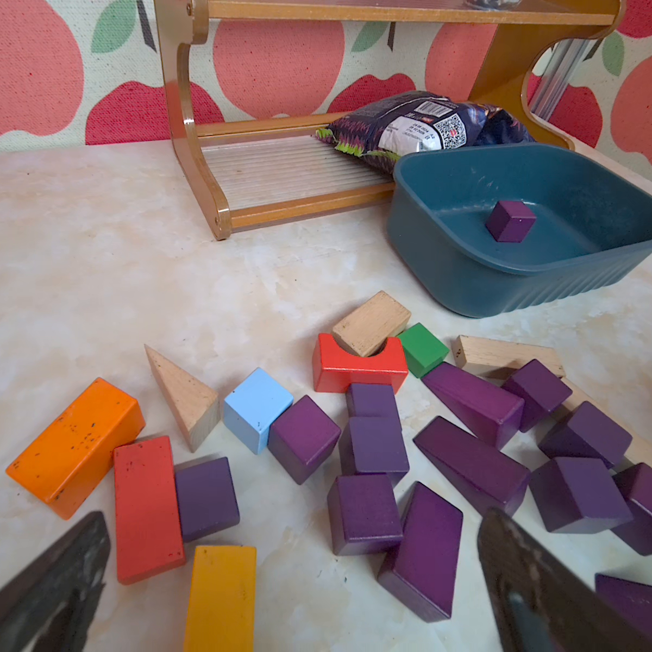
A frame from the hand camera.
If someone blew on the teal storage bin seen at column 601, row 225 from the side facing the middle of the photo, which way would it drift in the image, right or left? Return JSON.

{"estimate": "right"}

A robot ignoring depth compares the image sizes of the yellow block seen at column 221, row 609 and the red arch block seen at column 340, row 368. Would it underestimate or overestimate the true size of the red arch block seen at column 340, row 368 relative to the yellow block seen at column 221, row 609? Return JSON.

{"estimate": "underestimate"}

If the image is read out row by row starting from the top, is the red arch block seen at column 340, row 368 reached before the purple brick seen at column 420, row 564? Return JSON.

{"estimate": "yes"}

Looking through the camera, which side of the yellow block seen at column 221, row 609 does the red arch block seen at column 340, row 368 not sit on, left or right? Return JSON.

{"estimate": "left"}

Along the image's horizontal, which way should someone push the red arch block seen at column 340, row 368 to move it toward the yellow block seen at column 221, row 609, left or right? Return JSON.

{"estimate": "left"}

